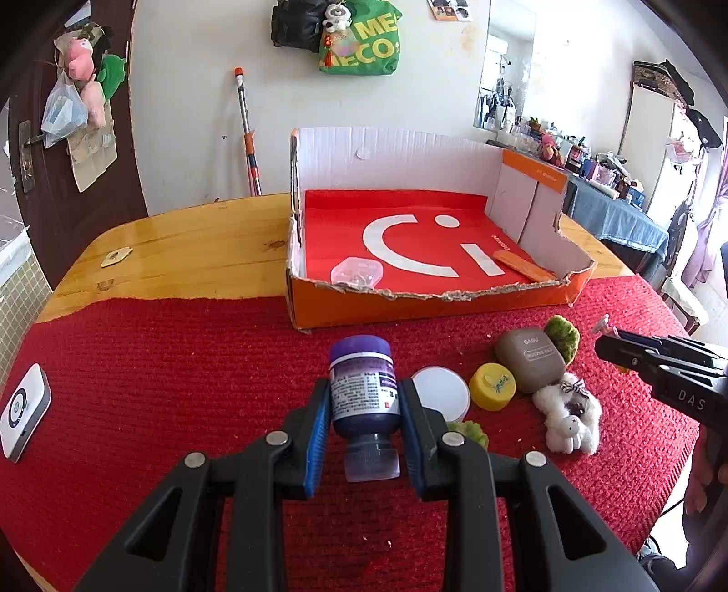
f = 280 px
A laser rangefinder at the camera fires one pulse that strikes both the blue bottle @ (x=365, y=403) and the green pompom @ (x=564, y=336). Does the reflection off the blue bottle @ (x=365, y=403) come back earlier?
yes
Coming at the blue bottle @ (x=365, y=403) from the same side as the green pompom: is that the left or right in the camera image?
right
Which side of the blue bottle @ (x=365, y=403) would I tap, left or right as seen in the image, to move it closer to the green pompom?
left
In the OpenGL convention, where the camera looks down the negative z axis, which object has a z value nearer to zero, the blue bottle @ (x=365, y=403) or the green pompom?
the blue bottle
